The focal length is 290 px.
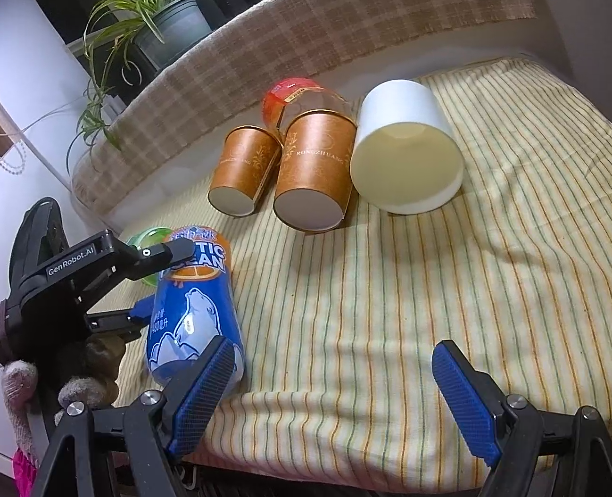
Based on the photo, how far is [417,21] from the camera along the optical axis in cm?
26.6

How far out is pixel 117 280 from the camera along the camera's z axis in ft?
0.538

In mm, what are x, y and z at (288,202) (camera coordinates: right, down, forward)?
(-13, -33, 207)

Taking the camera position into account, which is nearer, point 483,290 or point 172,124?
point 483,290

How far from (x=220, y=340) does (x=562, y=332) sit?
16.1 centimetres

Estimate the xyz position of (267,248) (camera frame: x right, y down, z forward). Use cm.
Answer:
(-3.5, 0.0, 26.0)

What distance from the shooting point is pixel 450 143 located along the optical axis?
0.148m

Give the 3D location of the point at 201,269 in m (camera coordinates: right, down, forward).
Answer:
(-0.074, 0.014, 0.195)

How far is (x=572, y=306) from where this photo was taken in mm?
99

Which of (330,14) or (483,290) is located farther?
(330,14)

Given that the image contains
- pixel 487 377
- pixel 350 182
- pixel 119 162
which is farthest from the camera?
pixel 119 162

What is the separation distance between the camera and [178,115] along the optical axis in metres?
0.403

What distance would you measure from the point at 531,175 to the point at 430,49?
0.848 ft

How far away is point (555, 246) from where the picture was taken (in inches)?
4.79

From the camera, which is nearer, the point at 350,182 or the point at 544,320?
the point at 544,320

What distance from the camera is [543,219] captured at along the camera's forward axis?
13.6 cm

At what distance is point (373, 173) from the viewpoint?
17.9 cm

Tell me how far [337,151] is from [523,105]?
200 millimetres

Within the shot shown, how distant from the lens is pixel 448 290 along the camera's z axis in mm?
150

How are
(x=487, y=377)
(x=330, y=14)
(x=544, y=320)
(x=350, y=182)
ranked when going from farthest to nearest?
1. (x=330, y=14)
2. (x=350, y=182)
3. (x=544, y=320)
4. (x=487, y=377)

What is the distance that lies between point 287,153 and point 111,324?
20.4cm

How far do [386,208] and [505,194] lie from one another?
3.39 inches

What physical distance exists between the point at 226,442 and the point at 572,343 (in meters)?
0.212
